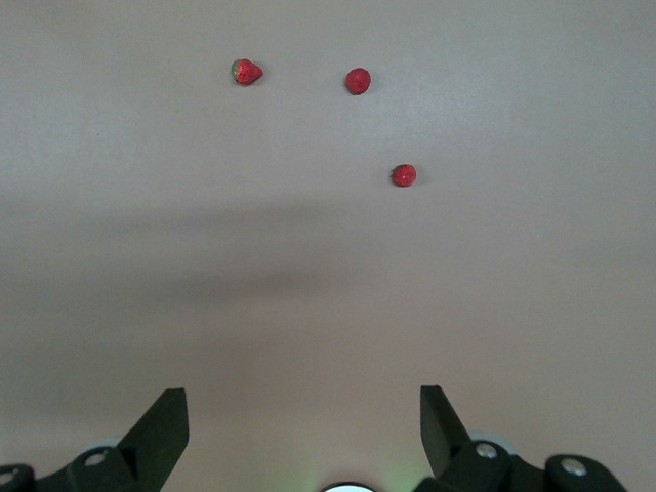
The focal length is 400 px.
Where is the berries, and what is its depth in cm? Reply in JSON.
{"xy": [359, 81], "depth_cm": 51.8}
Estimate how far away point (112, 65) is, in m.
0.54
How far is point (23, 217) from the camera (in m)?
0.60
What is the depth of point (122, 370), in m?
0.65
